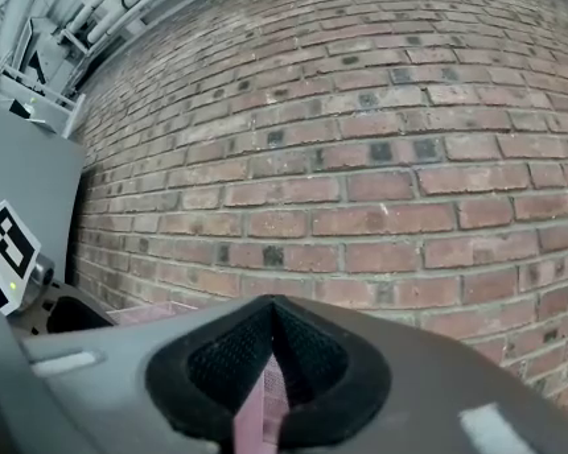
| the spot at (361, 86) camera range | 0.335 metres. |
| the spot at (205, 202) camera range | 0.413 metres. |
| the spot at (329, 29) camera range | 0.371 metres. |
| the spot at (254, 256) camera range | 0.365 metres. |
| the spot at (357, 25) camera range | 0.348 metres. |
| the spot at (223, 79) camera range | 0.449 metres. |
